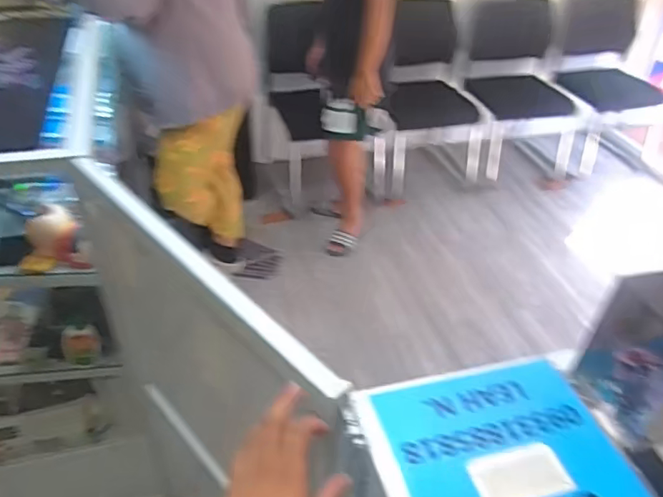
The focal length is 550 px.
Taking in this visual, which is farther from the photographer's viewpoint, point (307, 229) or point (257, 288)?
point (307, 229)

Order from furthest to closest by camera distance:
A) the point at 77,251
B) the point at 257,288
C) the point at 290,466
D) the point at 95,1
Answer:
the point at 257,288 > the point at 95,1 > the point at 77,251 > the point at 290,466

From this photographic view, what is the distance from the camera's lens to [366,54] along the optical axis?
6.581 feet

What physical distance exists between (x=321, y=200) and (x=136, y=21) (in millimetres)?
1142

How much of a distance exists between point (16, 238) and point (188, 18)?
80.5 cm

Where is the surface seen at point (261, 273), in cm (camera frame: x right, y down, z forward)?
(-28.1, 10.5, 220.4)

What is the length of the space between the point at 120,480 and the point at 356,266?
3.989ft

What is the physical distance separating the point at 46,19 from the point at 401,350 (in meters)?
1.402

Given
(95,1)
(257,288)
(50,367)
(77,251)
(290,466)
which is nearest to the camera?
(290,466)

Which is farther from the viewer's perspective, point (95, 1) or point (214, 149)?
point (214, 149)

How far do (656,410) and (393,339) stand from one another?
1.490 metres

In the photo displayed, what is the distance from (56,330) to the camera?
1090 millimetres

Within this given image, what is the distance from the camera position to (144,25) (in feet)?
5.013

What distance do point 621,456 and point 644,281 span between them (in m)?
0.166

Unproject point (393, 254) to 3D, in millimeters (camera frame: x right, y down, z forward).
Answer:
(267, 32, 2350)

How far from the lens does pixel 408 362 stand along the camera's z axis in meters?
1.827

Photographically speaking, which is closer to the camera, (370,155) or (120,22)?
(120,22)

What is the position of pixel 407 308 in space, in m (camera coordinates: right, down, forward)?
(0.298, 0.239, 2.132)

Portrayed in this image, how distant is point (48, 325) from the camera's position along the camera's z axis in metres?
1.094

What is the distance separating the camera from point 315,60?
238.2 cm

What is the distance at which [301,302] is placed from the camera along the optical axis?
6.940 feet

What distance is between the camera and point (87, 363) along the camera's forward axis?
111.9 centimetres

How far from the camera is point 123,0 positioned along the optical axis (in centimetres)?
145.4
